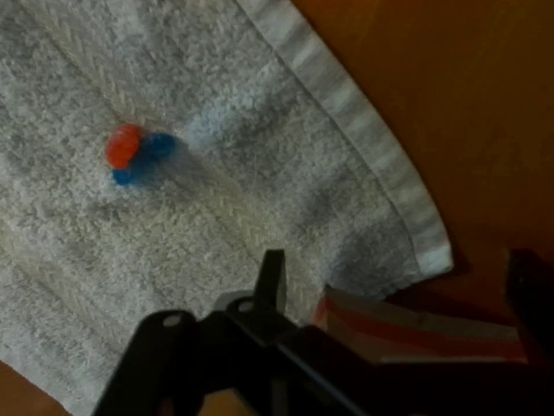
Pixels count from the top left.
To fit around the reddish candy at pixel 122,146, the fingers should spread 0.01 m.
The cloth at pixel 81,253 sits 0.19 m from the camera.
In this image, the depth of the reddish candy at pixel 122,146 is roughly 0.16 m.
